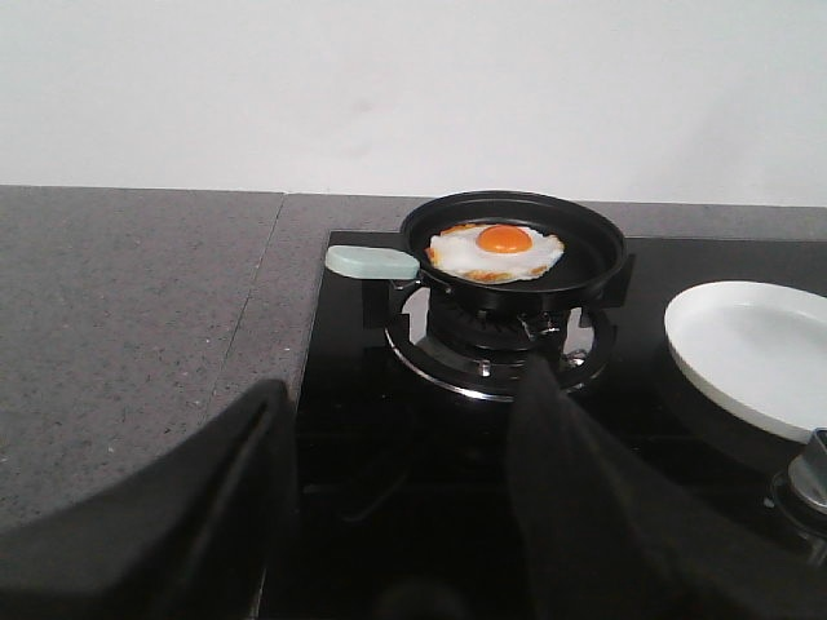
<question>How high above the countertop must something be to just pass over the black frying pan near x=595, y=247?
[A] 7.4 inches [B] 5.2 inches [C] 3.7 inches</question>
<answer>[C]</answer>
